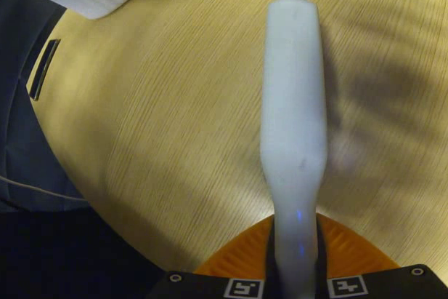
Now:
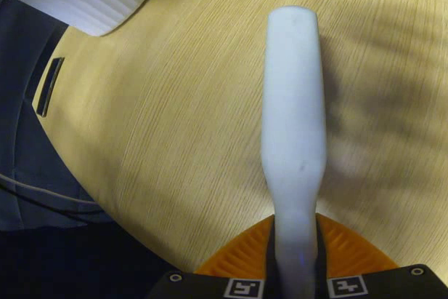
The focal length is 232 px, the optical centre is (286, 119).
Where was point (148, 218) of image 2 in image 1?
[137, 213]
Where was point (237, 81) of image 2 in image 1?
[240, 75]
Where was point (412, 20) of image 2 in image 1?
[436, 24]
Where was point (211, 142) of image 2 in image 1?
[207, 140]
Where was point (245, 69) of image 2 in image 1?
[250, 62]
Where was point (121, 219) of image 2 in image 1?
[110, 211]
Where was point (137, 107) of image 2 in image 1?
[131, 95]
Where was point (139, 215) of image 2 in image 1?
[128, 209]
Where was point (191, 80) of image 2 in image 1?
[190, 70]
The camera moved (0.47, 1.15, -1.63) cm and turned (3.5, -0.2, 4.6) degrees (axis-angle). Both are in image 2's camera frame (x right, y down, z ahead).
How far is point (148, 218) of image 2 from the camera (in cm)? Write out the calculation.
Match in image 1: (137, 213)
Lens distortion: too large to triangulate
Depth: about 18.1 cm
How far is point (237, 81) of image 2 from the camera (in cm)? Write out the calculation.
Match in image 1: (240, 75)
Lens distortion: too large to triangulate
Depth: about 19.2 cm
